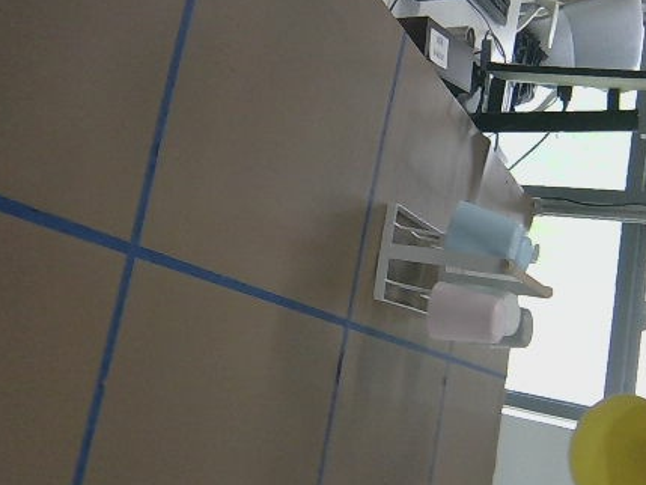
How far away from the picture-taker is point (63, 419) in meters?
0.50

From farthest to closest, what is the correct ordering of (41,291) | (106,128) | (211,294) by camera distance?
(211,294) > (106,128) > (41,291)

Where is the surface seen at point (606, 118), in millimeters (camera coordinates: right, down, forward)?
(523, -231, 1329)

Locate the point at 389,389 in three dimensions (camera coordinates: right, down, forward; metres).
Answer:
(0.094, 0.210, 1.018)

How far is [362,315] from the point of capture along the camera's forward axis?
0.92 metres

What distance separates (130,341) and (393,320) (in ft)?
1.70

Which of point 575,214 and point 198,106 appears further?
point 575,214

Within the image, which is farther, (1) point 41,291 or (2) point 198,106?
(2) point 198,106

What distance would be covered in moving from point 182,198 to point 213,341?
0.469 ft

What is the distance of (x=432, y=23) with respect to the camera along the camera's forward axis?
3.698 ft

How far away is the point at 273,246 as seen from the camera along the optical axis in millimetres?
721

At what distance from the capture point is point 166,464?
60.8cm

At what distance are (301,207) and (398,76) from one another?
11.39 inches

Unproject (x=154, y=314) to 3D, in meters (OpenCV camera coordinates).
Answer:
(-0.140, 0.060, 0.576)

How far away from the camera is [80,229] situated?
49.8 cm

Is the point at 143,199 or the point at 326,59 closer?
the point at 143,199

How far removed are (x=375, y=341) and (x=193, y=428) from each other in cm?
37.9

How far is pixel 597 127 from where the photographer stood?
4.403 feet

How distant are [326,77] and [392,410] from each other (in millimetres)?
509

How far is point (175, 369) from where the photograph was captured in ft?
1.99

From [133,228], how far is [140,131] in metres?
0.08

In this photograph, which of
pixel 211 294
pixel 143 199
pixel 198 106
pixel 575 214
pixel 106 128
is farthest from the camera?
pixel 575 214

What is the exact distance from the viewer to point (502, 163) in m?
1.39
